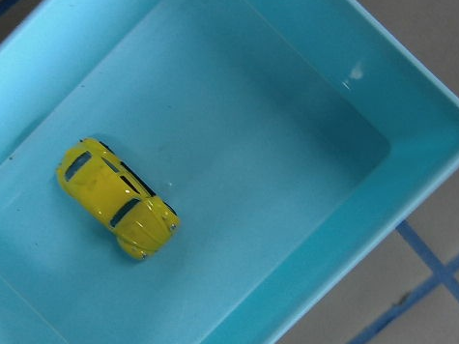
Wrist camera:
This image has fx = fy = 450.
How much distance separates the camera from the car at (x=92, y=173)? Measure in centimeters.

33.6 centimeters

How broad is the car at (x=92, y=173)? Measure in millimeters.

46 millimeters

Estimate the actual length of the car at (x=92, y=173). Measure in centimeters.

10.7 centimeters

